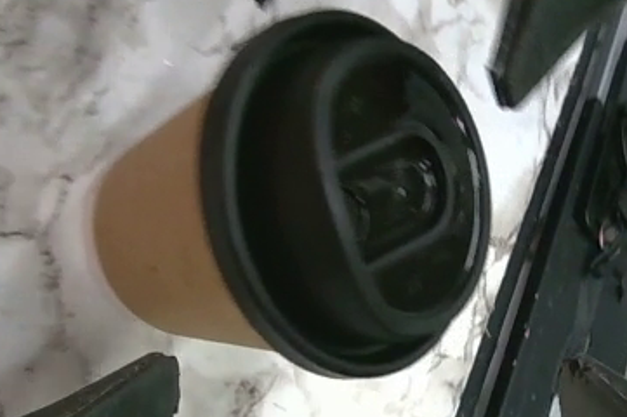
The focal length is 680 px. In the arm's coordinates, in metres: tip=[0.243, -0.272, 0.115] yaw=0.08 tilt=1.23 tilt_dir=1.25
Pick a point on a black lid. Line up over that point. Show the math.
Black lid: pixel (353, 193)
Going straight down, the gripper lands at: (337, 375)
Gap right in the picture ~ -0.008 m (as if seen from straight overhead; perspective puts the point's pixel right of the landing spot)
Gap up in the picture ~ 0.039 m
Picture right, in the arm's axes = (cos(yaw), sin(yaw)) = (cos(0.08), sin(0.08)) = (0.997, 0.080)
Picture up, in the arm's axes = (-sin(yaw), cos(yaw)) = (-0.080, 0.997)
Move = gap right * picture right + gap up * picture up = -0.008 * (0.997, 0.080) + 0.039 * (-0.080, 0.997) = (-0.011, 0.038) m
Goal = tip + move = (0.243, -0.272) + (-0.011, 0.038) = (0.232, -0.234) m
Distance to move = sqrt((-0.011)**2 + 0.038**2) = 0.040 m
Already lined up (within 0.02 m)? 0.040 >= 0.02, so no
